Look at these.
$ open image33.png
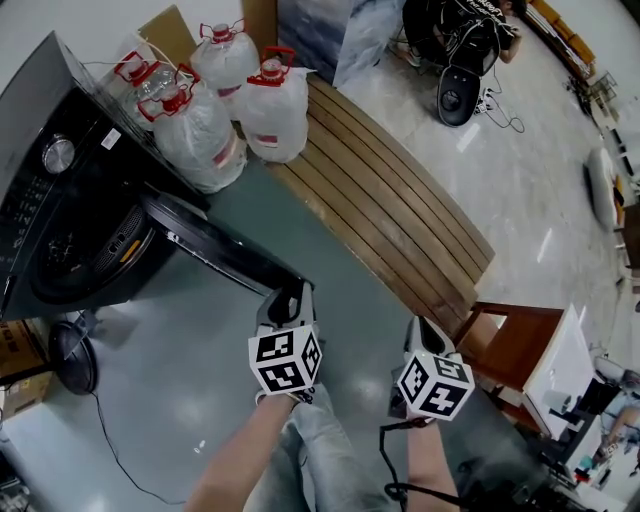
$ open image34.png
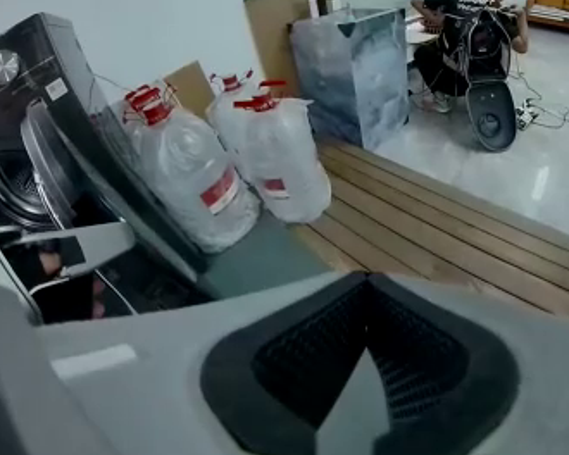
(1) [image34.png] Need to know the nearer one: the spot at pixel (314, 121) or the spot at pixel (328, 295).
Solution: the spot at pixel (328, 295)
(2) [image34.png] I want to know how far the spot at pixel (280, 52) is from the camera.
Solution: ~1.33 m
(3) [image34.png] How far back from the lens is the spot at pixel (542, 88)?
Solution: ~1.29 m
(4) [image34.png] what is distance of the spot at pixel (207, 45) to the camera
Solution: ~1.14 m
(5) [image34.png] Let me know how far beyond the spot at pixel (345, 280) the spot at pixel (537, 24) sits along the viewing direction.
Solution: ~1.94 m
